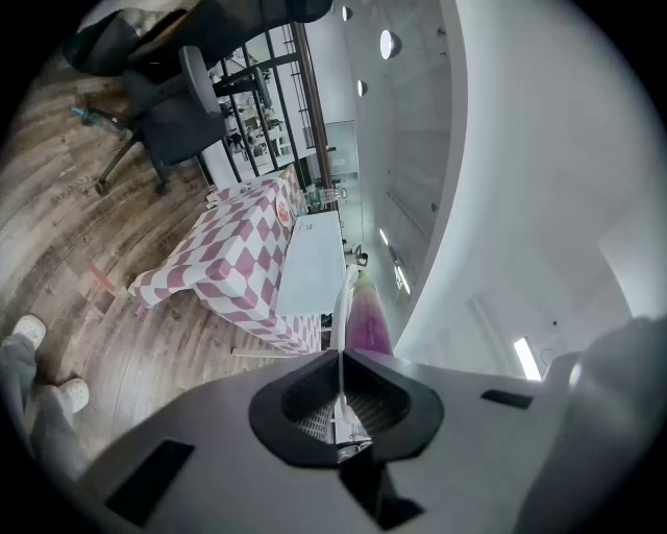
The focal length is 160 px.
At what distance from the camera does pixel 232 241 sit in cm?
36.3

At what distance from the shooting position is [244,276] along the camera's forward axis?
15.21 inches

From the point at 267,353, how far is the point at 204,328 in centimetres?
48.9

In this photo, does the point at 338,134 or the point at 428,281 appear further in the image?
the point at 338,134

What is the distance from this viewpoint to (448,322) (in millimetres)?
3234

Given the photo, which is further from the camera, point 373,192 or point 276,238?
point 373,192

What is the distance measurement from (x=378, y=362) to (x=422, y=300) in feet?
9.387

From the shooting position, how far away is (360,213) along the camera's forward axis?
223.22 inches

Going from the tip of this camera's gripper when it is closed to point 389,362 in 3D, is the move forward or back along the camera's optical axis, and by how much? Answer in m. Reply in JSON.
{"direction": "back", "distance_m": 0.026}

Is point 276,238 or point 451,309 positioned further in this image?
point 451,309

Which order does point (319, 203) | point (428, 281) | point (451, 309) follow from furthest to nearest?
point (451, 309), point (428, 281), point (319, 203)

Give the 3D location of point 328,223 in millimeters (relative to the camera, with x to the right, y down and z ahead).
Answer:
(-35, -241, 793)

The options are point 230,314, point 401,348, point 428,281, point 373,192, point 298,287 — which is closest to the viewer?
point 230,314

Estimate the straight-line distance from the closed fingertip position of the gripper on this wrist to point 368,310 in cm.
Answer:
4.2

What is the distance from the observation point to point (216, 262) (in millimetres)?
316

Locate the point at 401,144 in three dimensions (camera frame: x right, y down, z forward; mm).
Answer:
(1768, -3376, 3373)

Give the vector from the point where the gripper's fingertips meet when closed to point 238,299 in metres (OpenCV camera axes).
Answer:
(-0.269, 0.026, 0.269)

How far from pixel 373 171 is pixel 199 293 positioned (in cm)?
578.4

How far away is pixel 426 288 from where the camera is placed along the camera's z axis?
7.348ft

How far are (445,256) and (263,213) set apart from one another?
6.796 ft

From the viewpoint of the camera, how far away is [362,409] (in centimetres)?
8.6

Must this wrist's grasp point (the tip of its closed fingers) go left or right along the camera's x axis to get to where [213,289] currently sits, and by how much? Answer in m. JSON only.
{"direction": "left", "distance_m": 0.319}

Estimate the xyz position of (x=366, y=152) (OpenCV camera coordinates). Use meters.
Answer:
(0.978, -3.755, 4.296)

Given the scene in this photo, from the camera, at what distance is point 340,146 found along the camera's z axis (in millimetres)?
4619

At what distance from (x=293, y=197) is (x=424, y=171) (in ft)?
11.575

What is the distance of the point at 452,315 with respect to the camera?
2977 mm

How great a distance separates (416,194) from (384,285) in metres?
3.094
